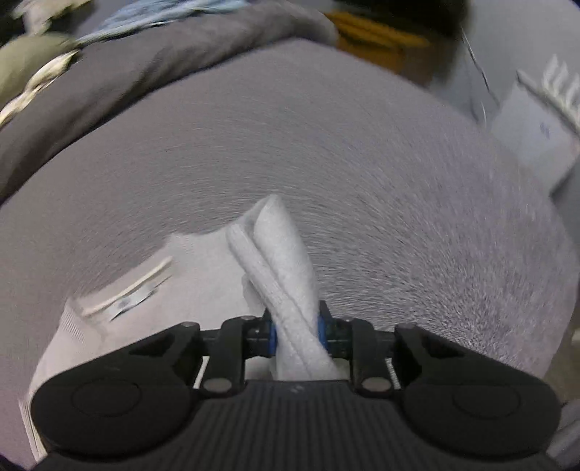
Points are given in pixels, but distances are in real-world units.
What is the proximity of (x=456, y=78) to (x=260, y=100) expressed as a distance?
4.350ft

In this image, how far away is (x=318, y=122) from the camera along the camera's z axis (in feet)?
1.465

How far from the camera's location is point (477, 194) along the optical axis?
0.363 metres

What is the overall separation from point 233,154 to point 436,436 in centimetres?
41.2

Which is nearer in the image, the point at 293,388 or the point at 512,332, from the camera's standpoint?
the point at 293,388

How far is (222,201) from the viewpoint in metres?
0.351

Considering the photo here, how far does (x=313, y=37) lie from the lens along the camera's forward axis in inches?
28.15

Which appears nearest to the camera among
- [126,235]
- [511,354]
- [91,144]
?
[511,354]

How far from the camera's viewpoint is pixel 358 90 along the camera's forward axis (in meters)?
0.513

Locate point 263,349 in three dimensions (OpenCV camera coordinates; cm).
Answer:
(-1.2, 4.2, 10.4)

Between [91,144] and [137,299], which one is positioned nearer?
[137,299]

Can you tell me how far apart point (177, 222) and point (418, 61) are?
1.405m

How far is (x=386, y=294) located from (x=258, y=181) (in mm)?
220

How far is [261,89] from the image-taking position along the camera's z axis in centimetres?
50.5

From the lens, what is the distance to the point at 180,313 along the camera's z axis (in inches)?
11.09

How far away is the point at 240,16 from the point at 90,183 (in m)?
0.637

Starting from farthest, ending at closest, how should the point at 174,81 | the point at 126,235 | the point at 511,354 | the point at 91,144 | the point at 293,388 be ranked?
the point at 174,81 > the point at 91,144 > the point at 126,235 > the point at 511,354 > the point at 293,388

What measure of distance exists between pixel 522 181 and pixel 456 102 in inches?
46.87

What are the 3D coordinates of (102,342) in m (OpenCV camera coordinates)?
(-0.232, 0.119, 0.255)

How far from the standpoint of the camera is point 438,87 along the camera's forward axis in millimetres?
1236

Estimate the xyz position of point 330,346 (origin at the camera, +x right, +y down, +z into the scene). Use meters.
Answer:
(0.015, 0.041, 0.105)

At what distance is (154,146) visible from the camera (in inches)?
15.92

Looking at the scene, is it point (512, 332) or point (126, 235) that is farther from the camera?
point (126, 235)
